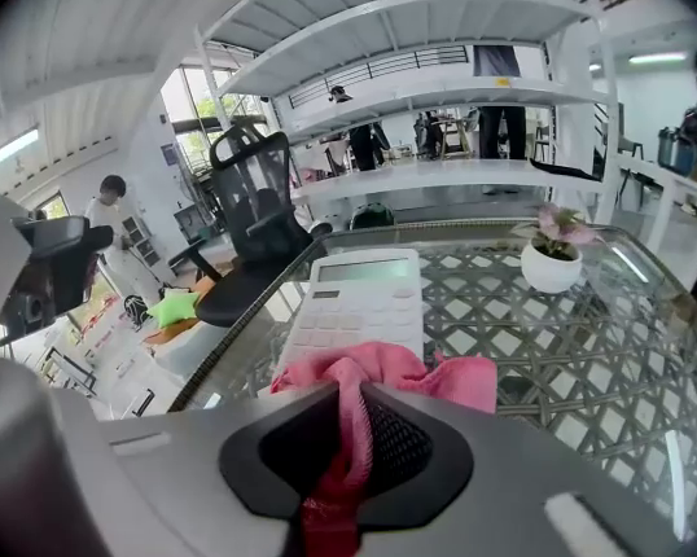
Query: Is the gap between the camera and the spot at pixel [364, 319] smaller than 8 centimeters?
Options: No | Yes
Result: No
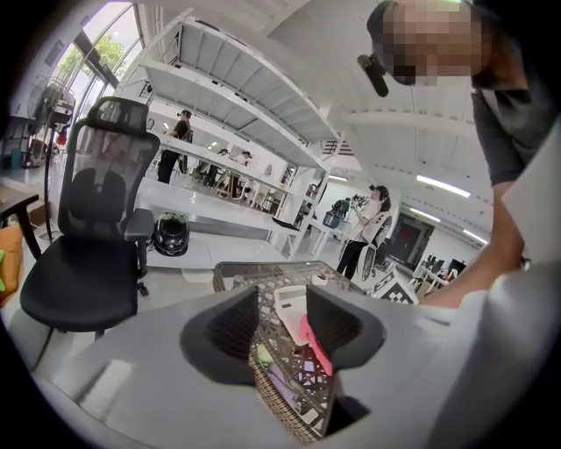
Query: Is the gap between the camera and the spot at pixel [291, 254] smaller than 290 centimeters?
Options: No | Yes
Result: Yes
